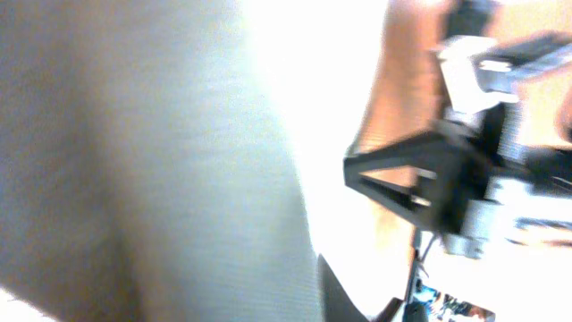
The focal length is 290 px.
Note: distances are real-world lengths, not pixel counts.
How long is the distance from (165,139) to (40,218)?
44 mm

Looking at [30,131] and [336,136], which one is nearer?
[30,131]

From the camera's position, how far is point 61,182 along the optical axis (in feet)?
0.300

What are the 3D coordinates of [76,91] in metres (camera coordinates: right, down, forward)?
(-0.067, -0.022, 0.091)

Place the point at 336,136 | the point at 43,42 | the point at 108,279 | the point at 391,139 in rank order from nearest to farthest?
1. the point at 43,42
2. the point at 108,279
3. the point at 336,136
4. the point at 391,139

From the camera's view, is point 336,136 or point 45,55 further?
point 336,136

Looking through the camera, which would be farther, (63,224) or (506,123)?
(506,123)

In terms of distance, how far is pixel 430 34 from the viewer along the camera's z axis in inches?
16.61

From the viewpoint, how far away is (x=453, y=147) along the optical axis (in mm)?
187

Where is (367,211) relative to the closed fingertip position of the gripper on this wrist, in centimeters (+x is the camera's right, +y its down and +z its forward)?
(9.4, 2.5, 24.6)

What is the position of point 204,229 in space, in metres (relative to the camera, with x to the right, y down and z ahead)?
(-0.032, 0.026, 0.110)

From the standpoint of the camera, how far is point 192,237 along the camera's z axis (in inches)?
4.26

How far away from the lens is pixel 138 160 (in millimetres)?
104

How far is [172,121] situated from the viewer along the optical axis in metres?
0.107

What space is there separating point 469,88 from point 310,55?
10.0 centimetres

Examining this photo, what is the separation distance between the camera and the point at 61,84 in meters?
0.088

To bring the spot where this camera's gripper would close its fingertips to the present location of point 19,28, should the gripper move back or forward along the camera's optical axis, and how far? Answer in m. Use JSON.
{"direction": "back", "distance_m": 0.017}

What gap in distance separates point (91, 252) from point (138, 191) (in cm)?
2.6

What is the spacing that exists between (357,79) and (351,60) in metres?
0.020

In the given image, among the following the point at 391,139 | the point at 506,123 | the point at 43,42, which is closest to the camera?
the point at 43,42

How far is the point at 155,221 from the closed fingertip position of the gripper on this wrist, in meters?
0.051

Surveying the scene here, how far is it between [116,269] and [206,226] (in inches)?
1.42

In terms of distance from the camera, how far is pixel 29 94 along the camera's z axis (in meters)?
0.082

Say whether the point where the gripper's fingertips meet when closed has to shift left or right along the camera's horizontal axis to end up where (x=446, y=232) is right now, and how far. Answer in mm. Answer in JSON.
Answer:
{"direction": "right", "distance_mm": 107}

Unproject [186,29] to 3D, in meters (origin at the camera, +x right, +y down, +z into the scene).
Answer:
(-0.039, -0.050, 0.110)

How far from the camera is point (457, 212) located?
0.192m

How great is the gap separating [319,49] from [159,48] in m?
0.118
